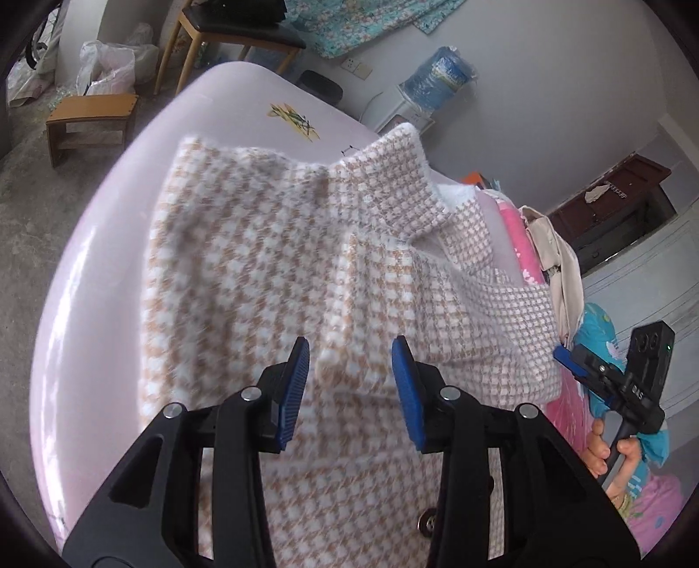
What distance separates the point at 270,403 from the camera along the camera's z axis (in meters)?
0.074

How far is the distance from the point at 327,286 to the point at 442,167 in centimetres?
214.0

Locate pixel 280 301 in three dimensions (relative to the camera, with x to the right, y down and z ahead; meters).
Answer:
(-0.039, 0.012, 0.148)

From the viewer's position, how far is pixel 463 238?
1.065 feet

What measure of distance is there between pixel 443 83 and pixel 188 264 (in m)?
1.623

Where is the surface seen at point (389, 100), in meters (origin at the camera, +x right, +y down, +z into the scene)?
(0.240, -1.070, 1.323)

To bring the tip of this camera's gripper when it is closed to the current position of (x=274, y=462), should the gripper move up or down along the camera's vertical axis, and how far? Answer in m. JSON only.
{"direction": "down", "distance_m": 0.059}

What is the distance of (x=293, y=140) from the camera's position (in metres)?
0.242

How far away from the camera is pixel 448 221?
1.051ft

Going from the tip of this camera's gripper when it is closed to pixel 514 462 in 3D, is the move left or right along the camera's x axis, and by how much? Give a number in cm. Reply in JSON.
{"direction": "right", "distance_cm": 4.7}

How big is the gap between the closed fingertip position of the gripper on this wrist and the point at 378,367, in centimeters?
3.3

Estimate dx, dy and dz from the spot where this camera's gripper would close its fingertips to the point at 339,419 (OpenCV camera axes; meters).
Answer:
(-0.006, 0.043, 0.004)

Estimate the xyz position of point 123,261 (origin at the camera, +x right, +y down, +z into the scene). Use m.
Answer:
(-0.123, -0.010, 0.107)

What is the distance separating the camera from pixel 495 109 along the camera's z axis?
145.6 centimetres

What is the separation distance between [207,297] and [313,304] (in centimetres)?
6.4

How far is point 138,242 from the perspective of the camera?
116 mm

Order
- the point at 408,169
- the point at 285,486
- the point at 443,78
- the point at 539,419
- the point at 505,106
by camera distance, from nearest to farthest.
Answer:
the point at 539,419 → the point at 285,486 → the point at 408,169 → the point at 443,78 → the point at 505,106

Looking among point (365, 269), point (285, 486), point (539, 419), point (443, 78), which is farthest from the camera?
point (443, 78)

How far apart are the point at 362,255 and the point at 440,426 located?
14.1 cm

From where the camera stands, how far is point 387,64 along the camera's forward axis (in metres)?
1.243

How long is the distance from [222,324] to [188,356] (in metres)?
0.028

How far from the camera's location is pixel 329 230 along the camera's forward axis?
0.190m

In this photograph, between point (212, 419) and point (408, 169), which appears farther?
point (408, 169)

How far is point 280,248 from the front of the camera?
0.515ft

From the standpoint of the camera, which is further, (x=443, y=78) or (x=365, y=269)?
(x=443, y=78)

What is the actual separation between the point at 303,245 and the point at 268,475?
138 mm

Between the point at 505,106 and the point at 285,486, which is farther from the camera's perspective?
the point at 505,106
